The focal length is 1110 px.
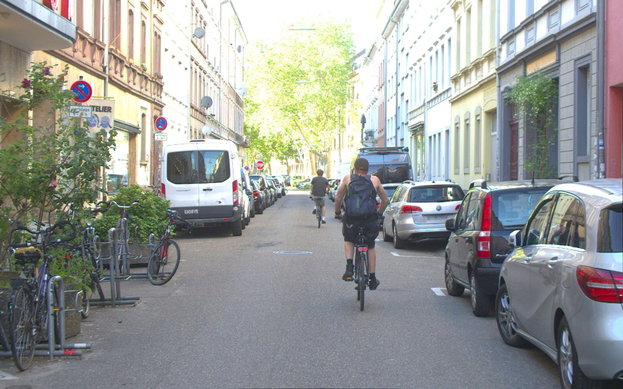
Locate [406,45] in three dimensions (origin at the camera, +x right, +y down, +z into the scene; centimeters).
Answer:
(631, -935, 7216)

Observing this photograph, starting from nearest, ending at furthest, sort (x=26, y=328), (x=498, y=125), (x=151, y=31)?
(x=26, y=328)
(x=498, y=125)
(x=151, y=31)

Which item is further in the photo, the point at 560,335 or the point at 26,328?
the point at 26,328

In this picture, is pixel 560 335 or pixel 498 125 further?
pixel 498 125

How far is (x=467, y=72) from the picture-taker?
41.6 meters

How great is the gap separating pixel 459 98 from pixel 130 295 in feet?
102

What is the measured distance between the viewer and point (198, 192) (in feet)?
92.1

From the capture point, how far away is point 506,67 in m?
33.7

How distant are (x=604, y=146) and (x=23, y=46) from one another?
11.9 meters

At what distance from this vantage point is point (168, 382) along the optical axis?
839cm

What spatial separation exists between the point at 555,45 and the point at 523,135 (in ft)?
21.2

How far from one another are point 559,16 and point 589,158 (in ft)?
14.5

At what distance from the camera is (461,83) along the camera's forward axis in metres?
44.2

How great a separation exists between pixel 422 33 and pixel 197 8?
12.6 m

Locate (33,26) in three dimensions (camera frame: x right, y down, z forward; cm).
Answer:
(-502, -297, 2023)

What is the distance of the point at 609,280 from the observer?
24.1 ft

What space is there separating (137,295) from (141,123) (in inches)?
988

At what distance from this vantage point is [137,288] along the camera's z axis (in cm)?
1536

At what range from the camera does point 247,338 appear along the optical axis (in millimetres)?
10399

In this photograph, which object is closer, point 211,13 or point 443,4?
point 443,4

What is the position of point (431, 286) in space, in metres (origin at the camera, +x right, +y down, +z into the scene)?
(1.76, 1.38, 16.08)

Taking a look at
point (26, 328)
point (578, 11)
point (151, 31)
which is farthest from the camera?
point (151, 31)

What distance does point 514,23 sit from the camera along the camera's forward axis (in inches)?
1279
